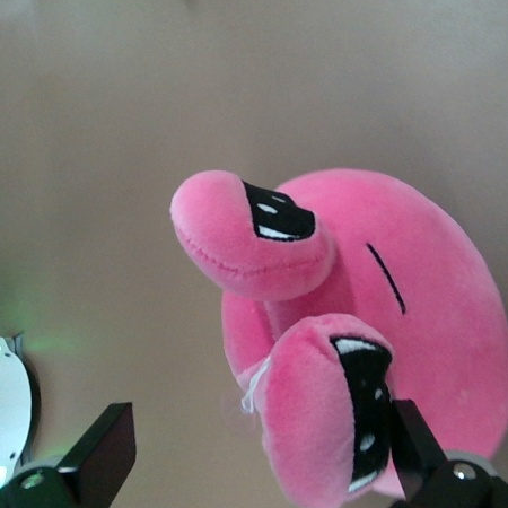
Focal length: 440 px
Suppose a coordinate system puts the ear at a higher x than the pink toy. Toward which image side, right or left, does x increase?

left

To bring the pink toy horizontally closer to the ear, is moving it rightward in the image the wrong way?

yes

